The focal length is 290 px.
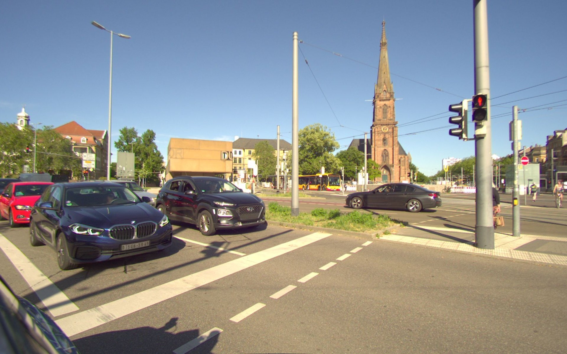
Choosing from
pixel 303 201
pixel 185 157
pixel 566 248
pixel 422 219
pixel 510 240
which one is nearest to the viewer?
pixel 566 248

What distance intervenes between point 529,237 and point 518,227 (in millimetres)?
375

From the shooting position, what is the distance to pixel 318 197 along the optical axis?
27.3 metres

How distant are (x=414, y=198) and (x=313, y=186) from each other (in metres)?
37.2

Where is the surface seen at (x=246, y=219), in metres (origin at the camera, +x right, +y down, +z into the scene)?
(-0.86, 1.12, 7.86)

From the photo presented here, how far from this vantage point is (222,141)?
45.4 meters

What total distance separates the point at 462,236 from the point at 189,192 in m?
7.84

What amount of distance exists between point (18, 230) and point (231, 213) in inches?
274

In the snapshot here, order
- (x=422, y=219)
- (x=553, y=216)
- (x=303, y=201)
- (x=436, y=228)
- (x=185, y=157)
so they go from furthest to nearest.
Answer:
1. (x=185, y=157)
2. (x=303, y=201)
3. (x=553, y=216)
4. (x=422, y=219)
5. (x=436, y=228)

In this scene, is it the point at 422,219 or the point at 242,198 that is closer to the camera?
the point at 242,198

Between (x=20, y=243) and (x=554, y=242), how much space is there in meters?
12.7

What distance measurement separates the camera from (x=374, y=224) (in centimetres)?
864

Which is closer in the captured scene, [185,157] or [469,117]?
[469,117]

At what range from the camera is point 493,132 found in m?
6.18

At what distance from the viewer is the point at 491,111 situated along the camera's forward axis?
590 cm

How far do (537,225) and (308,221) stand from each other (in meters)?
7.85

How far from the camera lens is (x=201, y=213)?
7891mm

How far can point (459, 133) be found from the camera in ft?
21.6

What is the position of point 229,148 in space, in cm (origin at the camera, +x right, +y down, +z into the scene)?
(-769, -418, 4578)

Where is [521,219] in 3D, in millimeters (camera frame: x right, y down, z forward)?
(6482, 1141, 7864)

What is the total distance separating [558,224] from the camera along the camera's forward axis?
10356 millimetres

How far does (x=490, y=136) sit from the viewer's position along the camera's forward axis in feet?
20.1
